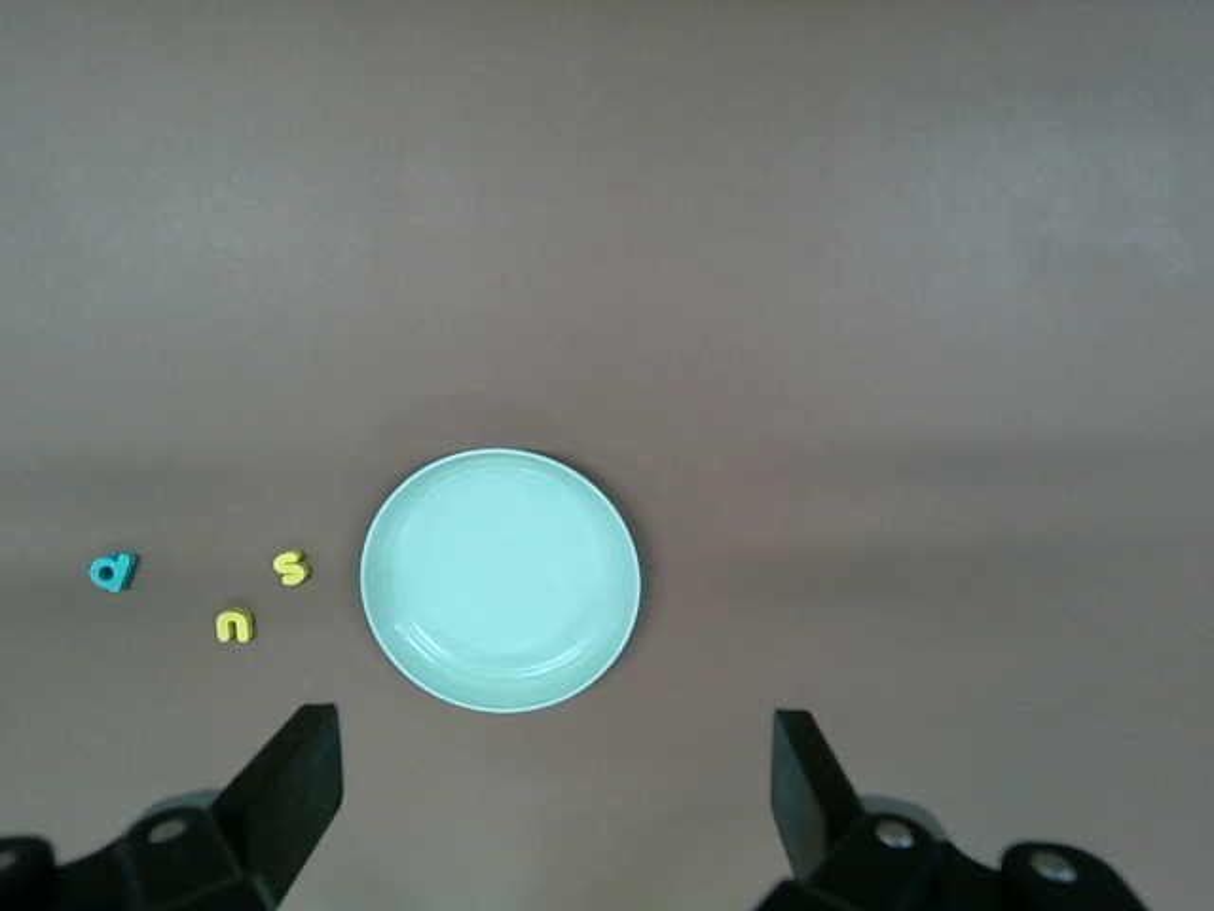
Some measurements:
Hey, how wide's the blue plate?
A. 9.2 centimeters
B. 43.0 centimeters
C. 19.8 centimeters
C.
Please report the distance between the lens and the blue plate.
A. 27.6 centimeters
B. 53.8 centimeters
B.
